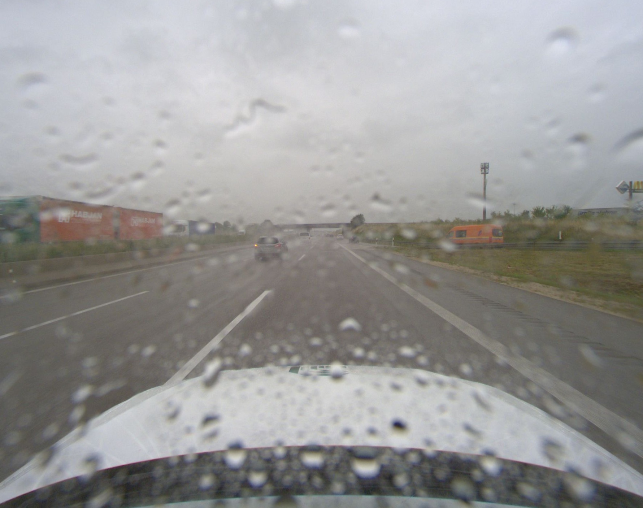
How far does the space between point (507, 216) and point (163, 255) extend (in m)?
49.8

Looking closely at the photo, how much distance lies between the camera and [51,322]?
20.9 ft

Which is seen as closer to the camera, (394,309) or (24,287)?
(394,309)

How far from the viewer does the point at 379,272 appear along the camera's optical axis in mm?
14023

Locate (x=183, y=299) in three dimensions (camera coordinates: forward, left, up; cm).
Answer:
(839, 332, -108)

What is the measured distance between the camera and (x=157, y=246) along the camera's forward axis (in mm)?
21416

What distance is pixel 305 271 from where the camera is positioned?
1464 centimetres

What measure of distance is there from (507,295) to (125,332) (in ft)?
26.7

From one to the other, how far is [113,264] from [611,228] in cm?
4962

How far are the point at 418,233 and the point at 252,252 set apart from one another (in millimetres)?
45635

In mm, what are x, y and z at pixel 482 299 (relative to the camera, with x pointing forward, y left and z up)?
(8101, -3647, -1000)

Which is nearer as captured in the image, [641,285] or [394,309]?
[394,309]

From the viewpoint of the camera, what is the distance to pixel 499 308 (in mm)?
7129

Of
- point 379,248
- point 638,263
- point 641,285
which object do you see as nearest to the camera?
point 641,285

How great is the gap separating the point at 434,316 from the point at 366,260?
13.4m

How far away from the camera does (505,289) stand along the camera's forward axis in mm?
9403

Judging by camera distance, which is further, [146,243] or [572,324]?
[146,243]

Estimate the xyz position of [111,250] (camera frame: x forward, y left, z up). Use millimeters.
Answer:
(16941, 10298, 183)

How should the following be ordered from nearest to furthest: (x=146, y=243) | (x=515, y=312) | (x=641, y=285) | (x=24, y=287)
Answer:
(x=515, y=312)
(x=641, y=285)
(x=24, y=287)
(x=146, y=243)

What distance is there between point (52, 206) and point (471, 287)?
80.4ft

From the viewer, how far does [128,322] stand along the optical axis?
6265 millimetres

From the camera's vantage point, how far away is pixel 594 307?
23.5ft

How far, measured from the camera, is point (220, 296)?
8995 millimetres
